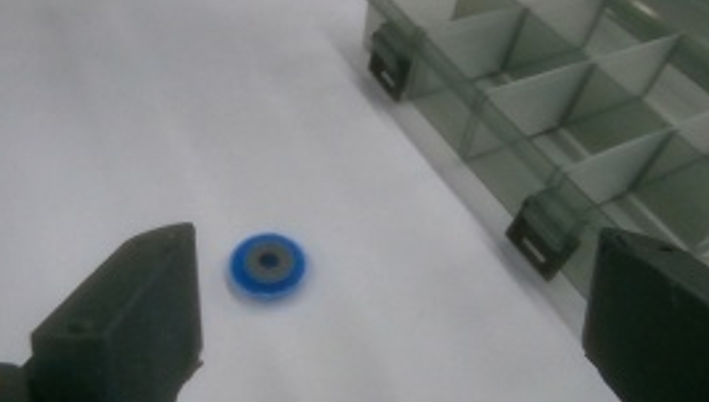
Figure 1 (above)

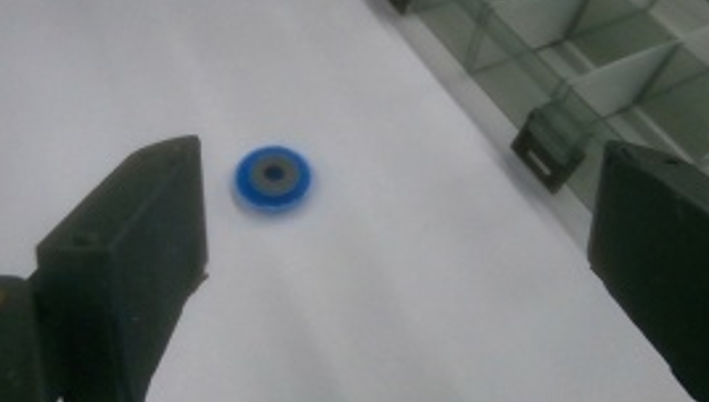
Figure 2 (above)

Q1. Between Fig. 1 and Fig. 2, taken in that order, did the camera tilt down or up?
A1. Down

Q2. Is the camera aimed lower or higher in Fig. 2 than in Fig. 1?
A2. Lower

